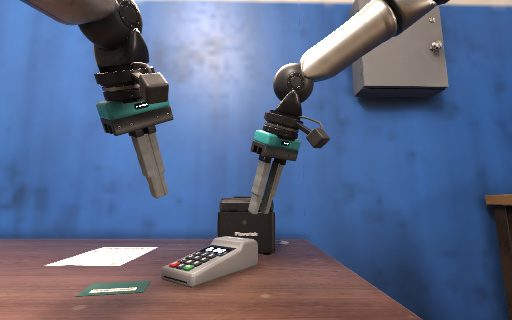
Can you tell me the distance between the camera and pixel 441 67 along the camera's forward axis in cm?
91.2

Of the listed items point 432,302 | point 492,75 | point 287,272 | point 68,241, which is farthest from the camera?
point 492,75

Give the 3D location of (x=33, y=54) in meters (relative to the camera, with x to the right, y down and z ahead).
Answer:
(-0.848, -0.402, 0.987)

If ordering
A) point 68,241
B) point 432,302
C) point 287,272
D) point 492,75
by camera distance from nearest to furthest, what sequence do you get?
point 287,272 → point 68,241 → point 432,302 → point 492,75

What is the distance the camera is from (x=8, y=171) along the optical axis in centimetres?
91.6

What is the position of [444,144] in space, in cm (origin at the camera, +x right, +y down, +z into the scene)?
(70.0, -5.8, 96.2)

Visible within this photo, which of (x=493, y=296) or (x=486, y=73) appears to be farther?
(x=486, y=73)

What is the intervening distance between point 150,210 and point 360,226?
738 millimetres

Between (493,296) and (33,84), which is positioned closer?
(493,296)

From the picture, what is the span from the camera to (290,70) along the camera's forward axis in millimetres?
417

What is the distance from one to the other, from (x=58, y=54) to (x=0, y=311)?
39.78 inches

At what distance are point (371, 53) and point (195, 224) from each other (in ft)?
2.830

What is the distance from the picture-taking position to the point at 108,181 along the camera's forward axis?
3.008 feet

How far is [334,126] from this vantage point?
0.964m

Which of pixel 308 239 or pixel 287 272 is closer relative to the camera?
pixel 287 272

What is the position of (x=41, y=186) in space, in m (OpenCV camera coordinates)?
(-0.754, 0.093, 0.910)

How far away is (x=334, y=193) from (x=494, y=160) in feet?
2.009

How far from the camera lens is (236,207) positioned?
2.044 feet

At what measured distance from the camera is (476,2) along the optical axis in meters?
1.059

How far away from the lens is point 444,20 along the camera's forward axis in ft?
3.423

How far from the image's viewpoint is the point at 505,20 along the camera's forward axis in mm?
1049

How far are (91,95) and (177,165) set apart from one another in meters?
0.423

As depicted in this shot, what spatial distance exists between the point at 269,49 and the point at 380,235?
2.624 feet
